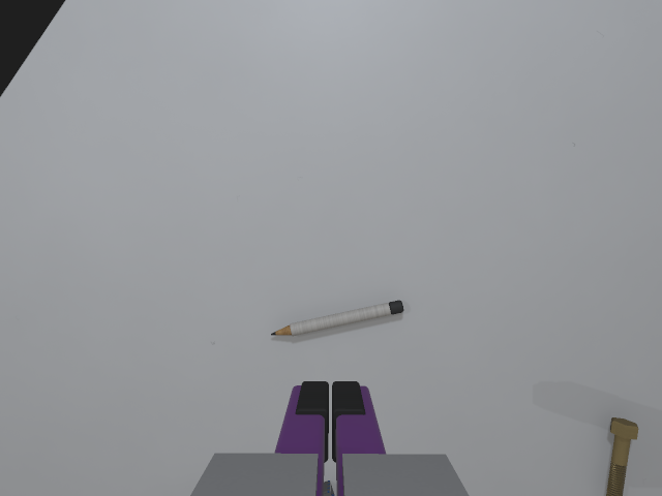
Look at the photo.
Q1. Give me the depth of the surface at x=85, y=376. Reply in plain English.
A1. In camera coordinates, the surface at x=85, y=376 has a depth of 32.3 cm.

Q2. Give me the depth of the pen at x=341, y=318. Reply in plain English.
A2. In camera coordinates, the pen at x=341, y=318 has a depth of 31.3 cm.

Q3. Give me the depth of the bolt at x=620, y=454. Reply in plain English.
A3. In camera coordinates, the bolt at x=620, y=454 has a depth of 31.3 cm.

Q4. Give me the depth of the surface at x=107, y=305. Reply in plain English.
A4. In camera coordinates, the surface at x=107, y=305 has a depth of 32.1 cm.

